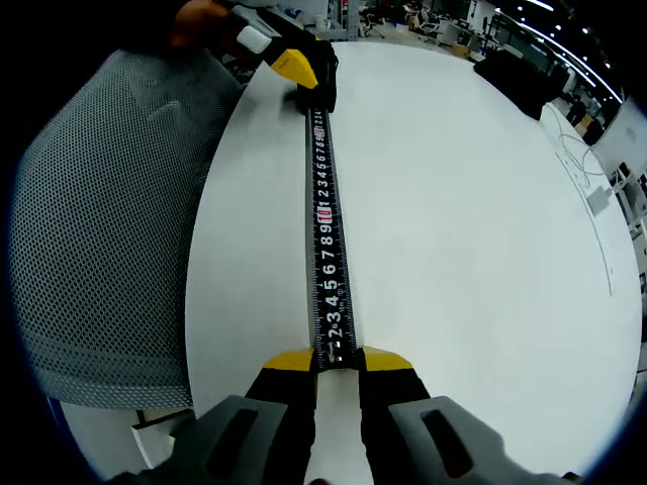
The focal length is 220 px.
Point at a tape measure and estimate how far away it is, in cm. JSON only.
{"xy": [331, 303], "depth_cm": 12.8}
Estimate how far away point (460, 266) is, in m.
0.146
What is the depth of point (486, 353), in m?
0.119
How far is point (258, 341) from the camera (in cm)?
13.2
